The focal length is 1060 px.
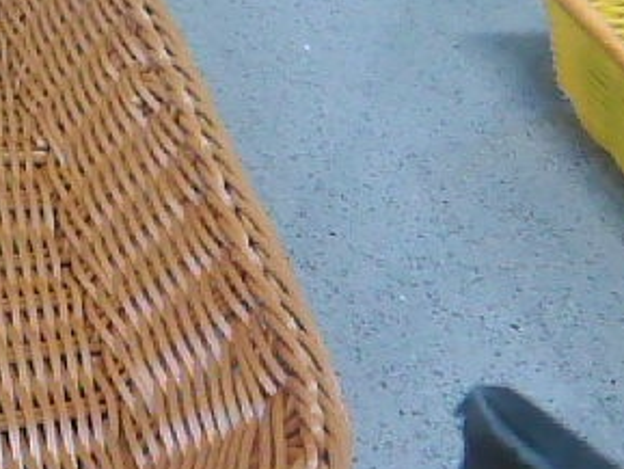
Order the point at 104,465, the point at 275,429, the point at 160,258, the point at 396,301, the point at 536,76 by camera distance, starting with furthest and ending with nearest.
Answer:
1. the point at 536,76
2. the point at 396,301
3. the point at 160,258
4. the point at 104,465
5. the point at 275,429

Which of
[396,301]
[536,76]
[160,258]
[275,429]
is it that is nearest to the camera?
[275,429]

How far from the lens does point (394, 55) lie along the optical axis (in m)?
0.521

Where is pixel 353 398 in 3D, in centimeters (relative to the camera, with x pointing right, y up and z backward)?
(1.3, -5.5, -36.0)

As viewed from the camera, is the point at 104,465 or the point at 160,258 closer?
the point at 104,465

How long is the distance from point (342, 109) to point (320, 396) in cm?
23.2

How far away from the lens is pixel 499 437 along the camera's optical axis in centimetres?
10.4

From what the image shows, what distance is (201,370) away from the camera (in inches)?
11.27

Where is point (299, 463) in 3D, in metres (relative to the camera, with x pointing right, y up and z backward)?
(-0.003, -0.053, -0.249)

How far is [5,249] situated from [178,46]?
86 millimetres

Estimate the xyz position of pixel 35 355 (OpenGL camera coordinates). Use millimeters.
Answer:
(-79, -35, -301)

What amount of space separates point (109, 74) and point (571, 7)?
23.5cm

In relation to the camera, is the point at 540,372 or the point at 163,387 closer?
the point at 163,387

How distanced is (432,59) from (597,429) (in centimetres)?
21.1

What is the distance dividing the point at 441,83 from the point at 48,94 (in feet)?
0.720

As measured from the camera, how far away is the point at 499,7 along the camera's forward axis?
59.8 centimetres

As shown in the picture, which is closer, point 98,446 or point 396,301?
point 98,446

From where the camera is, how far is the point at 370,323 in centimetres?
38.9

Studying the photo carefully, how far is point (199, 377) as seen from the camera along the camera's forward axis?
28.6cm

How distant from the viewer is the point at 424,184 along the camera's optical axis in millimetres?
458

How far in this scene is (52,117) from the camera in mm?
360

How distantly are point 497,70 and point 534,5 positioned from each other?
0.087m

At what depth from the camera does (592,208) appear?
0.493 metres
